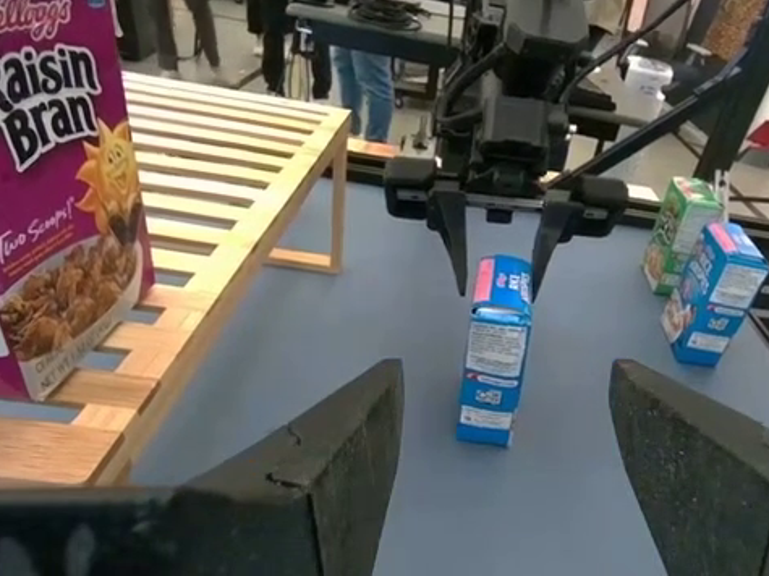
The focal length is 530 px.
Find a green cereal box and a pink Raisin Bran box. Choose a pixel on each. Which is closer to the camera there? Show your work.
Green cereal box: pixel (692, 209), depth ≈ 56.5 cm
Pink Raisin Bran box: pixel (44, 251), depth ≈ 15.4 cm
Comparison: 15.4 < 56.5
Closer: pink Raisin Bran box
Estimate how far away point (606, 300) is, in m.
0.600
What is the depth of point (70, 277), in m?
0.166
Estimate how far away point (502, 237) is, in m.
0.681
